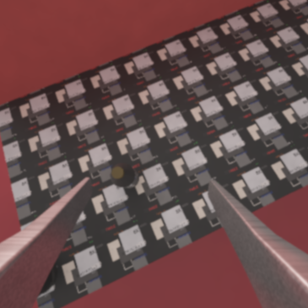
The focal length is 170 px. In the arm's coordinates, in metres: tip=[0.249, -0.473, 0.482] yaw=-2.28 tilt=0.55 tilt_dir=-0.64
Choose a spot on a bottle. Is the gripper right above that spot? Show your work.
Bottle: at (127, 176)
Where the gripper would land: (155, 189)
Gap right in the image ≈ -0.076 m
Gap up in the image ≈ 0.031 m
Image right, in the arm's axes = (cos(yaw), sin(yaw)) = (cos(-2.28), sin(-2.28)) = (-0.651, -0.759)
Image up, in the arm's axes = (-sin(yaw), cos(yaw)) = (0.759, -0.651)
Move = gap right × image right + gap up × image up = -0.076 × (-0.651, -0.759) + 0.031 × (0.759, -0.651) = (0.073, 0.038) m
New position = tip + move = (0.249, -0.473) + (0.073, 0.038) = (0.322, -0.435) m
Length of the move = √(0.073² + 0.038²) = 0.082 m
Lined up (within 0.02 m)? 0.082 ≥ 0.02, so no
